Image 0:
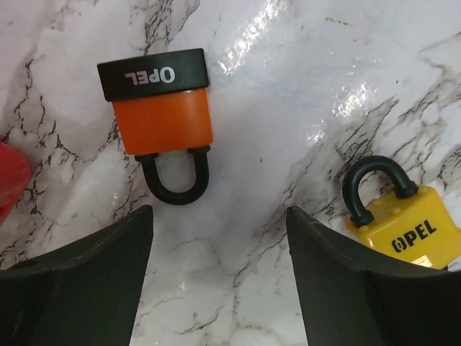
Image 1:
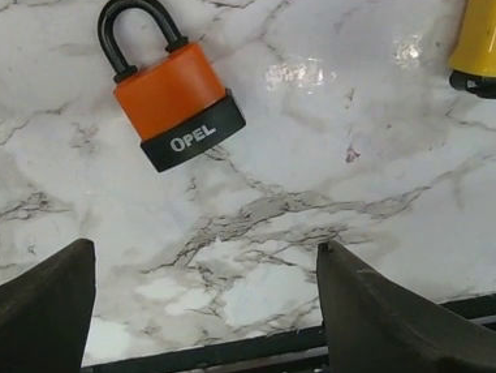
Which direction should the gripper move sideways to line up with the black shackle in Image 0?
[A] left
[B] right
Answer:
B
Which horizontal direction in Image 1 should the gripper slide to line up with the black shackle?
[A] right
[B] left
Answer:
B
